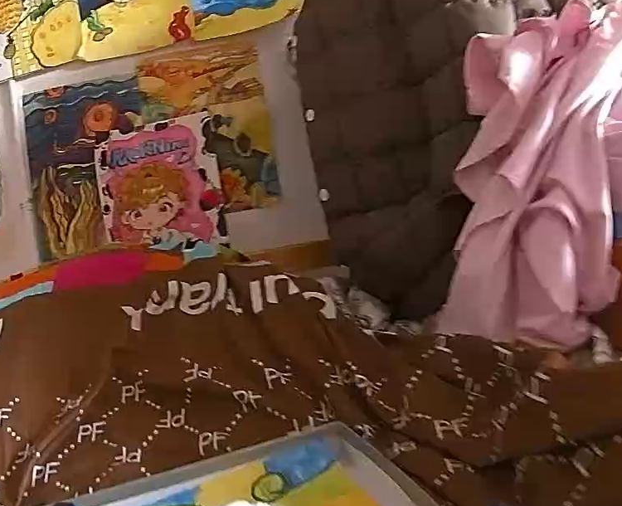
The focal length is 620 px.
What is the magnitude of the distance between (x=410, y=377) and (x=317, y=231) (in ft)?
2.388

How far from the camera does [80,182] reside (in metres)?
1.240

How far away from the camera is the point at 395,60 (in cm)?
89.0

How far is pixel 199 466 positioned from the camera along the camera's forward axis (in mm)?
563

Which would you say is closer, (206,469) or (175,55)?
(206,469)

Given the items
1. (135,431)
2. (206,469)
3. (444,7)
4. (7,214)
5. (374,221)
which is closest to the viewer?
(206,469)

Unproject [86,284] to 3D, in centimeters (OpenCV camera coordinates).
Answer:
(-33.4, 4.1, 87.7)

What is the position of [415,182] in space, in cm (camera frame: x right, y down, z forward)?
(15.3, -10.5, 89.6)

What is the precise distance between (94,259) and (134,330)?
0.209 meters

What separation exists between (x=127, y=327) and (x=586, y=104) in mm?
627

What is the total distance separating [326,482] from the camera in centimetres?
53.2

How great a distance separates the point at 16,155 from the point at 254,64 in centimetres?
54.7

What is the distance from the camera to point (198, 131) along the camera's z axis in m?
1.277

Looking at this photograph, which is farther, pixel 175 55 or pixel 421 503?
pixel 175 55

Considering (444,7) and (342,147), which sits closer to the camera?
(444,7)

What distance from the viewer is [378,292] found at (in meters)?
0.941

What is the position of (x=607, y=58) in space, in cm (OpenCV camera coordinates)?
(33.3, -23.3, 62.0)

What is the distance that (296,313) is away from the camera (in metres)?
0.769

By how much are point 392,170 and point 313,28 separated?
0.978 feet

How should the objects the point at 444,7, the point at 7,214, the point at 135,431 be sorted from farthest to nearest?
the point at 7,214 > the point at 444,7 > the point at 135,431

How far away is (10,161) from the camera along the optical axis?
1214 millimetres

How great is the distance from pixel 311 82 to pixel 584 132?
1.815 ft

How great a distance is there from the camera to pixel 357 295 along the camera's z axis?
95.6cm
